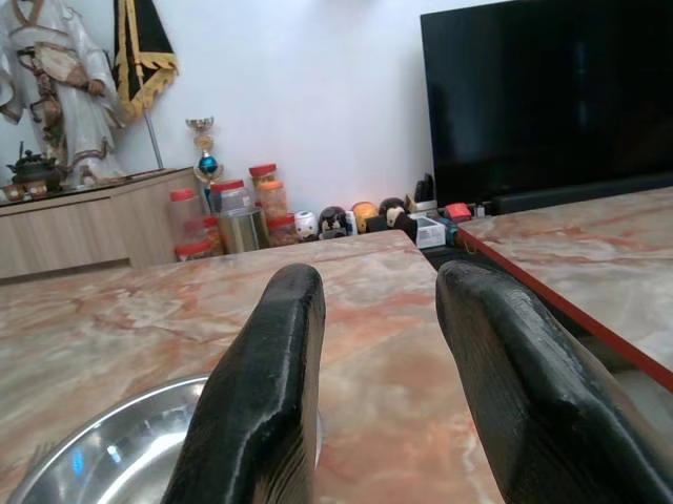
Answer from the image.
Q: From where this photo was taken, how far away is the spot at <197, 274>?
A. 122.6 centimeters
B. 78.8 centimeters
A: B.
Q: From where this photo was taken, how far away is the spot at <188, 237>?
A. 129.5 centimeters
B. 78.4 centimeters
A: A.
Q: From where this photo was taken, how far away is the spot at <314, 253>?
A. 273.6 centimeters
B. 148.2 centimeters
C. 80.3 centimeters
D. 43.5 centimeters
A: C.
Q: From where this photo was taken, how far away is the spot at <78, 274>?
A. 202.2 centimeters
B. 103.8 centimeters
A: B.
